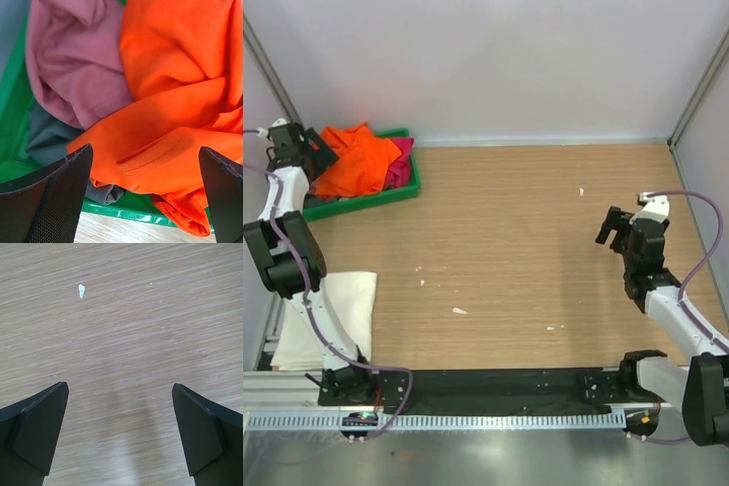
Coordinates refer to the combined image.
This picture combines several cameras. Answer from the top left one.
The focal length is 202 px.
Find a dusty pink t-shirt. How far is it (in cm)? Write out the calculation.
Pixel: (69, 66)
Endpoints: (27, 67), (120, 58)
Span in the image = √((120 − 27)² + (67 − 58)²) = 93 px
True span ≈ 8.5 cm
Depth = focal length × true span ÷ span in the image = 202 × 8.5 ÷ 93 = 18.5 cm
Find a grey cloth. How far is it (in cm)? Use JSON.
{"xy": [49, 137], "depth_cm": 21.3}
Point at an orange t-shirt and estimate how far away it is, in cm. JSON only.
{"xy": [192, 98], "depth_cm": 18.2}
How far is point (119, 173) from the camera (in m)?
0.186
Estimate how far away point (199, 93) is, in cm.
18.3
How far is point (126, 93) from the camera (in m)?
0.208
